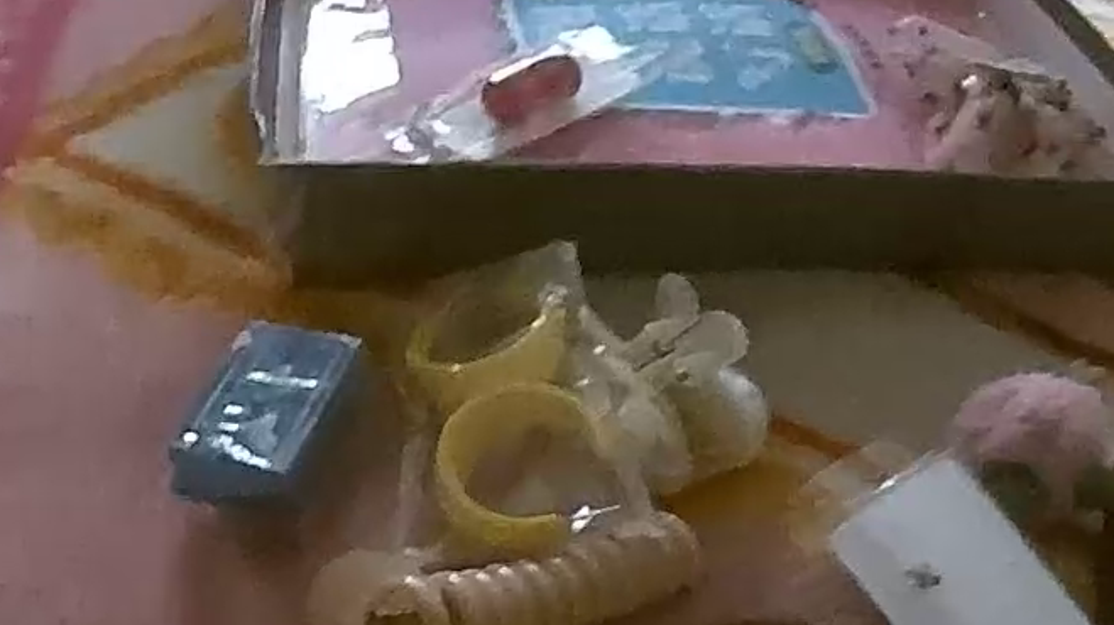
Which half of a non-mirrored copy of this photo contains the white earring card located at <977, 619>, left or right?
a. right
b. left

a.

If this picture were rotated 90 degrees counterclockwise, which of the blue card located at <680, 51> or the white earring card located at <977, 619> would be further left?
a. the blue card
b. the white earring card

a.

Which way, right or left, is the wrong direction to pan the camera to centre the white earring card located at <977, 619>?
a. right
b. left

b.

